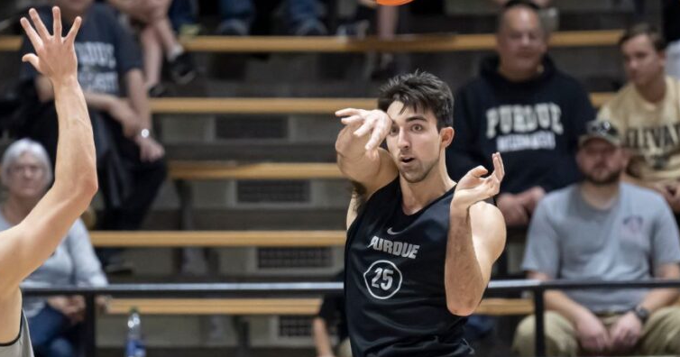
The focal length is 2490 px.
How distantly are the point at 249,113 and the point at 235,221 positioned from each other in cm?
89

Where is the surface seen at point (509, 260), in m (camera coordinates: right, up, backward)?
(0.94, -0.46, -13.82)

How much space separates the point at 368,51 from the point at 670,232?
13.2 ft

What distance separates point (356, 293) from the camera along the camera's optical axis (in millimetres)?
8411

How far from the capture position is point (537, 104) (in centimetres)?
1399

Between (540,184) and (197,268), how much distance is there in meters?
2.19

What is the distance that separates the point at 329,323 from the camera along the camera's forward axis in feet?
40.4

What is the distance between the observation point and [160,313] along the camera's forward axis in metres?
13.6

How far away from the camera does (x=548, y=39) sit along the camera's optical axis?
15425mm

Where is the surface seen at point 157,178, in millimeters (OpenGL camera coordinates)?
(-1060, -3, -14456)

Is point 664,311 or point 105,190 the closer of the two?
point 664,311

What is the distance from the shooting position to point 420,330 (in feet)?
26.9

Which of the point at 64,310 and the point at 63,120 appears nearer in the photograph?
the point at 63,120

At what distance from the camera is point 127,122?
46.7ft

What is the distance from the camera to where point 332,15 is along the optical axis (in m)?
17.1

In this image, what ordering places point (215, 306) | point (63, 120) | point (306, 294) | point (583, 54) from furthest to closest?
point (583, 54)
point (215, 306)
point (306, 294)
point (63, 120)

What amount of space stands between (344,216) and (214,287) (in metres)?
3.79

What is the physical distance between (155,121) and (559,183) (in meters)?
3.26

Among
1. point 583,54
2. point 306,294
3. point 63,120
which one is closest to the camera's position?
point 63,120

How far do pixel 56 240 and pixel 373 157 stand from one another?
142 cm

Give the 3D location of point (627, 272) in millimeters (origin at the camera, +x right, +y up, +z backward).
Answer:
(1462, -480, -12720)

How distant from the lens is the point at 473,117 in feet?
45.6

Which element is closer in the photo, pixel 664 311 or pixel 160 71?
pixel 664 311
